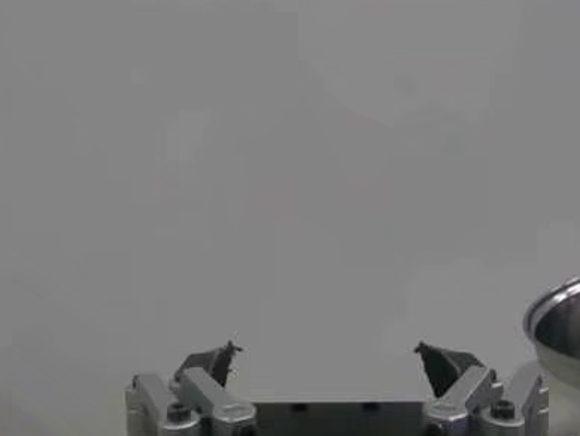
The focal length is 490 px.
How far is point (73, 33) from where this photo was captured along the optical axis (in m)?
0.584

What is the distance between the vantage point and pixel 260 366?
62.1 centimetres

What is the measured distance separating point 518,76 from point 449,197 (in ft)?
0.522

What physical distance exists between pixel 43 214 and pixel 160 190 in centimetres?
14.7

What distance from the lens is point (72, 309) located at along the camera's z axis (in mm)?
616

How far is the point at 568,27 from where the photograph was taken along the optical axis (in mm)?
565

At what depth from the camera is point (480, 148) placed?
582mm

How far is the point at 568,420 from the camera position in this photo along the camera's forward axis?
0.976 feet

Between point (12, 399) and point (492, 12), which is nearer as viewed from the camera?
point (492, 12)

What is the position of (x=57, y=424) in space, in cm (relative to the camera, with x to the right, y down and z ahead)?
(-30.4, 27.0, 63.1)

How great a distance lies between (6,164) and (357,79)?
432 millimetres

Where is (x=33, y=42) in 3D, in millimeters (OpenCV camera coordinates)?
(-300, -204, 586)

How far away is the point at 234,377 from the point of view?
2.047 feet

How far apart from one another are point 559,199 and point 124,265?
538mm

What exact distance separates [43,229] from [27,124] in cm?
12.6

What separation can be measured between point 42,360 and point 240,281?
27.6cm

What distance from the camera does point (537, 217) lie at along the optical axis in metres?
0.589

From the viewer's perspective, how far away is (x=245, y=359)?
2.034 feet

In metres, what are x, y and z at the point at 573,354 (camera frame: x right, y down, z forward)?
(0.240, 0.115, 0.402)
